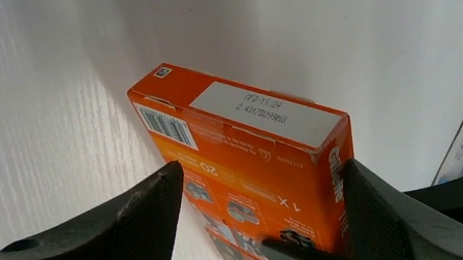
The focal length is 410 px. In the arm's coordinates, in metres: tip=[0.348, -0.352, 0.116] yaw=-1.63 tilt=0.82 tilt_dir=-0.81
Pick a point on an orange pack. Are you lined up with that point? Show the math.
Orange pack: pixel (263, 154)
Going straight down, the gripper lands at: (255, 165)
Error right in the image: about 0.002 m
Error up in the image: about 0.006 m
Image right, in the arm's axes = (cos(yaw), sin(yaw)) = (cos(-1.63), sin(-1.63)) = (-0.059, -0.998)
Image up, in the arm's axes = (-sin(yaw), cos(yaw)) = (0.998, -0.059)
Move = error right * image right + error up * image up = 0.002 * (-0.059, -0.998) + 0.006 * (0.998, -0.059) = (0.006, -0.002) m
Goal = tip + move = (0.348, -0.352) + (0.006, -0.002) = (0.354, -0.354) m
Length of the move = sqrt(0.006^2 + (-0.002)^2) = 0.006 m
Lined up (within 0.02 m)? 0.006 < 0.02, so yes
